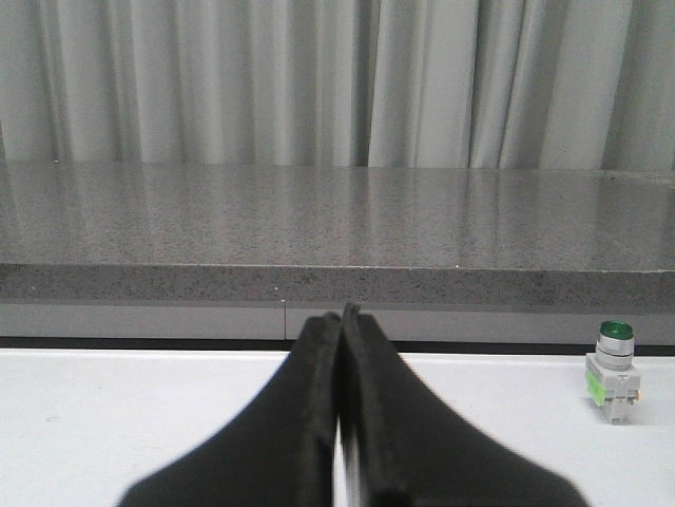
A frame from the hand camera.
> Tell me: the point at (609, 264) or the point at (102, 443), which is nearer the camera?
It looks like the point at (102, 443) is nearer.
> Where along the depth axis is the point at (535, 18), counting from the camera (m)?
About 1.037 meters from the camera.
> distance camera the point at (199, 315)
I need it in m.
It's roughly 0.550 meters from the lens.
